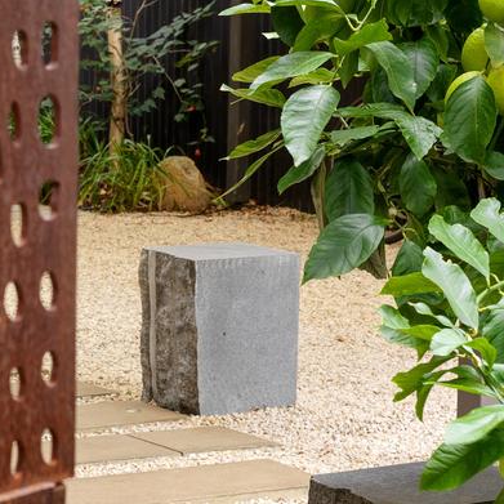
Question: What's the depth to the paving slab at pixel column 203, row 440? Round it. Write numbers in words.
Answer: four hundred thirty-two centimetres

